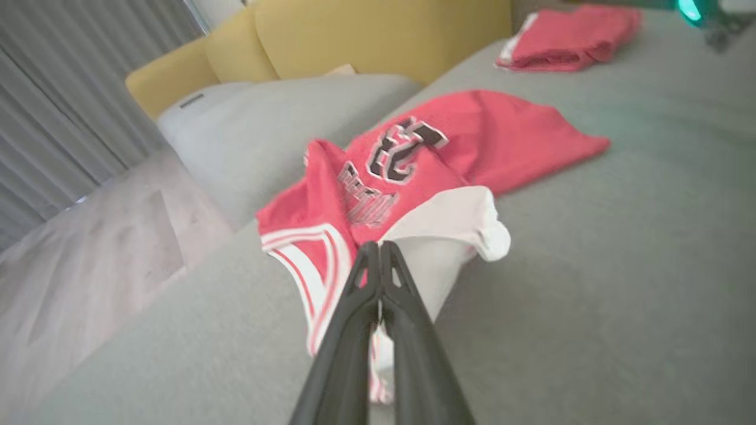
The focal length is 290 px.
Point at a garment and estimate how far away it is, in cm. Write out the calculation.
Position in the image: (479, 137)
Edges: (282, 264), (561, 116)
Size in the image = sqrt((561 - 282)^2 + (264 - 116)^2) = 316 px
Actual size ≈ 31.9 cm
Depth = focal length * actual size / size in the image = 290 * 31.9 / 316 = 29.3 cm
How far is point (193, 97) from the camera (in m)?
1.85
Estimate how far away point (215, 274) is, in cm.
33.3
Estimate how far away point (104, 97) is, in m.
2.60
